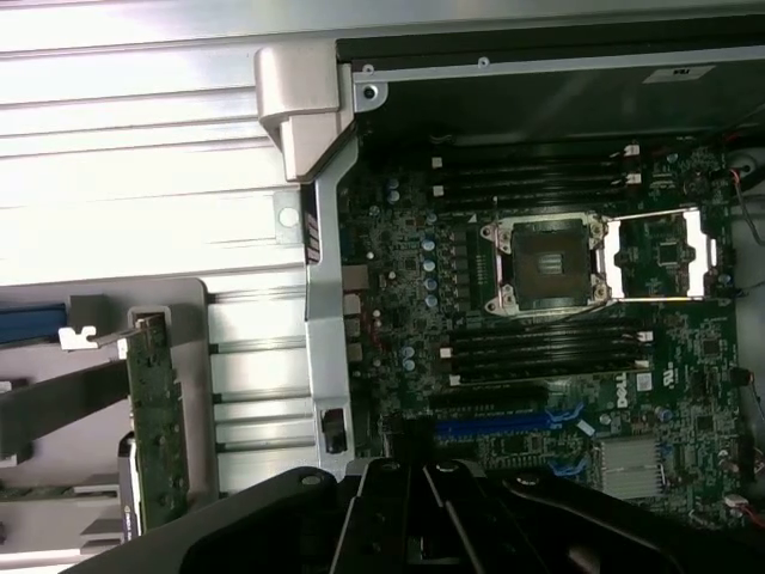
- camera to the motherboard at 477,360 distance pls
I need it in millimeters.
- 348 millimeters
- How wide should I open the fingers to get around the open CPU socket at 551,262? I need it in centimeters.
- 6.9 centimeters
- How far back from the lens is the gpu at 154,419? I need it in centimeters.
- 30.5 centimeters
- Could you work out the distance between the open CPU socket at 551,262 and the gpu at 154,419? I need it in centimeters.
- 29.7 centimeters
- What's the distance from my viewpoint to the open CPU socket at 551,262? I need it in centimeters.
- 35.0 centimeters
